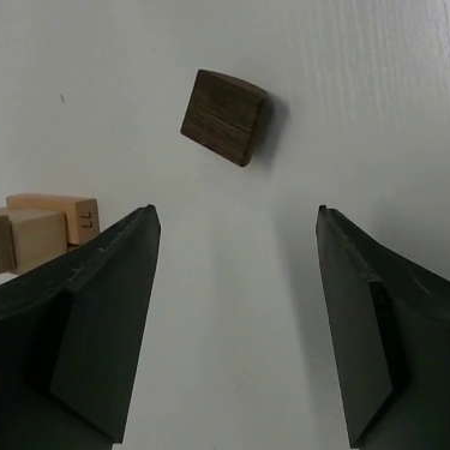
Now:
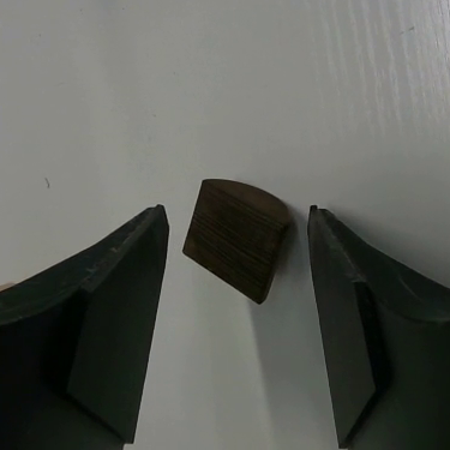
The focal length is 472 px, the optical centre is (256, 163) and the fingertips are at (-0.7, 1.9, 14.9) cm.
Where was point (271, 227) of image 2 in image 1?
[253, 101]
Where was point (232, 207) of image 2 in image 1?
[222, 88]
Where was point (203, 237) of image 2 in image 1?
[197, 116]
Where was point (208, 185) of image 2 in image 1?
[203, 73]
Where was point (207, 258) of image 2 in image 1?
[200, 134]
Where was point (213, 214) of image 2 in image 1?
[206, 95]
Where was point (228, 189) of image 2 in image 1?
[220, 76]
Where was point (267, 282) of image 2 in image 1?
[248, 149]
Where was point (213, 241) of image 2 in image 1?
[205, 119]
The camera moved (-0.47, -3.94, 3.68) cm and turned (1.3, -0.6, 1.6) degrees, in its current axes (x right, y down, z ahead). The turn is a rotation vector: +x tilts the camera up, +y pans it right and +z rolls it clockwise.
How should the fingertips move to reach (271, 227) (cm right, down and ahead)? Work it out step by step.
In image 1: (253, 101)
Lens distortion: small
Without the rotation = (253, 101) rotated by (-1.3, 0.6, -1.6) degrees = (256, 112)
Disparity in y = 112 - 227 = -115 px
Pixels from centre = 112 - 163 = -51 px
Depth = (focal length * move down - pixels from centre * move ahead) / disparity = (472 * (-3.94) - (-51) * 3.68) / (-115) = (-1859.68 - (-187.68)) / (-115) = -1672 / (-115) = 14.5 cm
Right of the camera = (x - centre x) * depth / focal length = (271 - 256) * 14.5 / 472 = 0.5 cm
Down from the camera = (y - centre y) * depth / focal length = (227 - 163) * 14.5 / 472 = 2.0 cm
From the fingertips = (right, down, depth) - fingertips = (0.5, 2.0, 14.5) - (-0.7, 1.9, 14.9) = (1.2, 0.1, -0.4) cm
Would the fingertips close on that exact spot? yes
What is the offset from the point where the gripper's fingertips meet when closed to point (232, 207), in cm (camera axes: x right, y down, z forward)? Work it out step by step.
In image 1: (222, 88)
Lens distortion: small
Without the rotation = (222, 88) rotated by (-1.3, 0.6, -1.6) degrees = (225, 100)
Disparity in y = 100 - 207 = -107 px
Pixels from centre = 100 - 163 = -63 px
Depth = (focal length * move down - pixels from centre * move ahead) / disparity = (472 * (-3.94) - (-63) * 3.68) / (-107) = (-1859.68 - (-231.84)) / (-107) = -1627.84 / (-107) = 15.2 cm
Right of the camera = (x - centre x) * depth / focal length = (232 - 256) * 15.2 / 472 = -0.8 cm
Down from the camera = (y - centre y) * depth / focal length = (207 - 163) * 15.2 / 472 = 1.4 cm
From the fingertips = (right, down, depth) - fingertips = (-0.8, 1.4, 15.2) - (-0.7, 1.9, 14.9) = (-0.1, -0.5, 0.3) cm
Would the fingertips close on that exact spot? maybe
